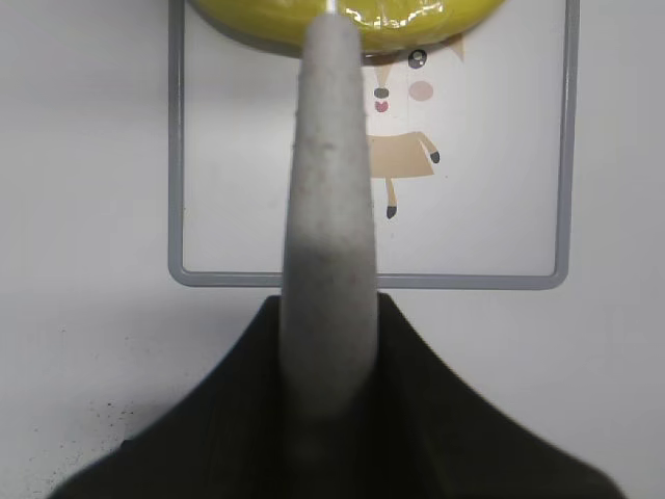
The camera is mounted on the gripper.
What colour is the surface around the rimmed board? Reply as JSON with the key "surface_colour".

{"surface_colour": "white"}

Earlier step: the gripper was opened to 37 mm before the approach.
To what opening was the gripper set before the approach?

The gripper was opened to 37 mm.

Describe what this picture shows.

A blurry grey rod-like part reaches up from a dark base in front of a grey-rimmed white board with a cartoon animal on it, with a shiny yellow object at the top.

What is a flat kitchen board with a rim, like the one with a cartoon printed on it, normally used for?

Cutting or preparing food

how far away is the spot at pixel (x=154, y=26) from the camera in this shot
(in centimetres)

About 27.7 cm.

